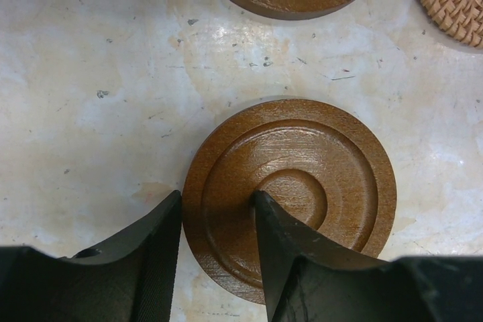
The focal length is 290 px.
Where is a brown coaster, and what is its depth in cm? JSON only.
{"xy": [292, 149], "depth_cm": 14.5}
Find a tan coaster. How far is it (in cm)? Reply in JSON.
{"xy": [465, 18], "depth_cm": 14.1}
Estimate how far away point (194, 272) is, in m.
0.163
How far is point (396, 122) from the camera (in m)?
0.153
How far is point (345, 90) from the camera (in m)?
0.149
